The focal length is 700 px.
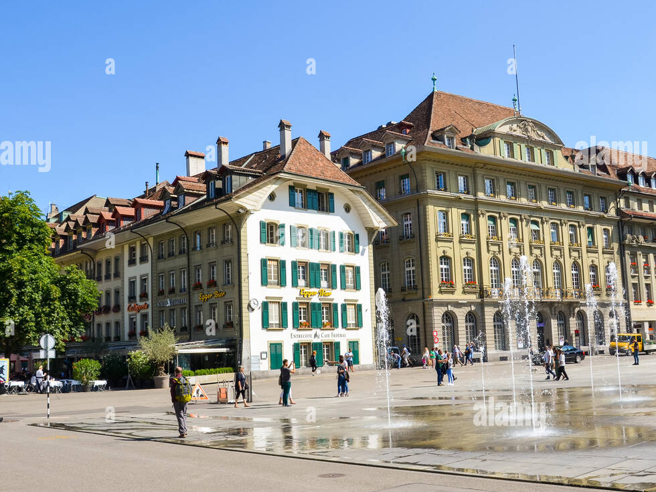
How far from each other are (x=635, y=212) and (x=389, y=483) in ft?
240

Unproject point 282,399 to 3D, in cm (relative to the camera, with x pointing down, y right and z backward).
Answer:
(572, -169, -2607)

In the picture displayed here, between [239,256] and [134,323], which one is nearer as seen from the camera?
[239,256]

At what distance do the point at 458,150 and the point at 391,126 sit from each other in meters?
8.49

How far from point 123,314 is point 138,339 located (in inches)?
157

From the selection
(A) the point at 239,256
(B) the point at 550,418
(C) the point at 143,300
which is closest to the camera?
(B) the point at 550,418

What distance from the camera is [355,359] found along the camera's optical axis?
50347 mm

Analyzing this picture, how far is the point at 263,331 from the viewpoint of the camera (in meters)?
45.6

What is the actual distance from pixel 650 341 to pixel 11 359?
2353 inches

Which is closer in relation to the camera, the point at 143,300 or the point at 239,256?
the point at 239,256

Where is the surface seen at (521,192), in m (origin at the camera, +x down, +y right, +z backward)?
(-4.81, 17.44, -64.11)

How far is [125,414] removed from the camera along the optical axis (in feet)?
82.7

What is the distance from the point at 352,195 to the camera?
51639 millimetres

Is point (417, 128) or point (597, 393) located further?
point (417, 128)

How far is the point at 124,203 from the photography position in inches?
2769

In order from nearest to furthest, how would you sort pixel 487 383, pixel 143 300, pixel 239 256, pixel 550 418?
pixel 550 418
pixel 487 383
pixel 239 256
pixel 143 300

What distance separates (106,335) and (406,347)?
86.7ft

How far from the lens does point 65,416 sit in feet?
83.5

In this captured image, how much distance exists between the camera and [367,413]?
69.2 ft

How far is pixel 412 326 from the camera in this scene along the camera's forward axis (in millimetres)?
56775

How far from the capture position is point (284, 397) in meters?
25.9

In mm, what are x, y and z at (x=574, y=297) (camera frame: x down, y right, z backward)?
(4818, 22981, -66096)

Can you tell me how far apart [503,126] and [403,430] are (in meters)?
50.5
